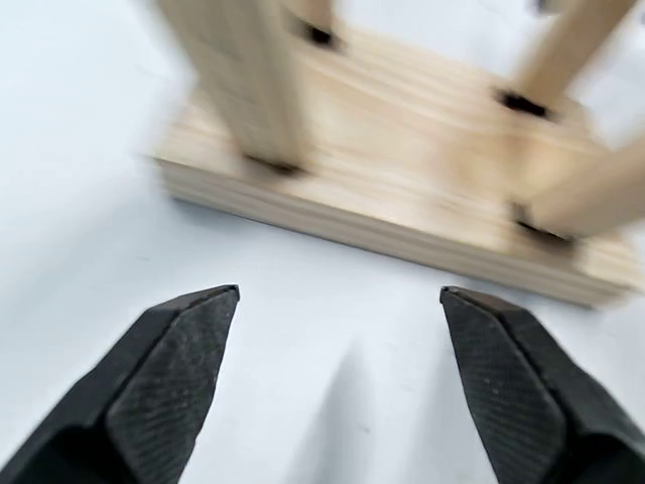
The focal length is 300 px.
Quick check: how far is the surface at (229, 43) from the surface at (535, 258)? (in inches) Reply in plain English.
Estimated: 5.9 inches.

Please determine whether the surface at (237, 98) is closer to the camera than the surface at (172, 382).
No.

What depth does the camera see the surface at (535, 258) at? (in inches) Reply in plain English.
Close to 5.8 inches.

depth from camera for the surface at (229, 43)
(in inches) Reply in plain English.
That's 3.3 inches.

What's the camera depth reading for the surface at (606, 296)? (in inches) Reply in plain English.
Depth: 6.3 inches.

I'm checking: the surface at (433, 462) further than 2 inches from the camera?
Yes.

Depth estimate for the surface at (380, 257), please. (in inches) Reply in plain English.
I'd say 6.3 inches.

